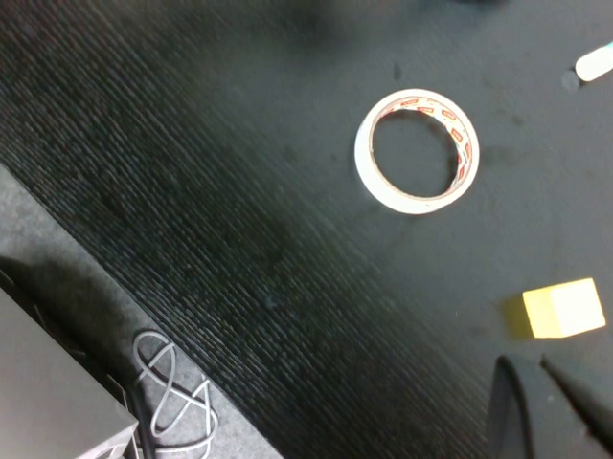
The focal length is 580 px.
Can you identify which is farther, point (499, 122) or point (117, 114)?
point (499, 122)

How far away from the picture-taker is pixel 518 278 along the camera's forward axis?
470 mm

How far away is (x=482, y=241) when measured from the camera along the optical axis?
46.9cm

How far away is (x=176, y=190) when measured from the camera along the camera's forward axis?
422mm

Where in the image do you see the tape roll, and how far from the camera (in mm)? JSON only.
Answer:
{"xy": [416, 150], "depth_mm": 471}

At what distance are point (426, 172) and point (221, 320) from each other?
0.663 feet

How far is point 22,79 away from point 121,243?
5.40 inches

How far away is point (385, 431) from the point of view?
1.393 feet

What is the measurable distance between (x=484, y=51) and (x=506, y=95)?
43 millimetres

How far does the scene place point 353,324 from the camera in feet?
1.421

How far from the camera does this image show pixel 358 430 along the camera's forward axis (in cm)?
42.0

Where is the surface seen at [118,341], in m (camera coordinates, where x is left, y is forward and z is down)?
(0.350, 1.126, 0.207)

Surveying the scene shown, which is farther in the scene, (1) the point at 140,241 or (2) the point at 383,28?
(2) the point at 383,28

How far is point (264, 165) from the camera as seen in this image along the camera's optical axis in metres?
0.440

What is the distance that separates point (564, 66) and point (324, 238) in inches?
10.78

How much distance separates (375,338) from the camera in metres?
0.435

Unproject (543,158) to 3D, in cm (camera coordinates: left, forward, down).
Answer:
(-20.7, 49.4, -6.6)

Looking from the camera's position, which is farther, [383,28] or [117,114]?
[383,28]
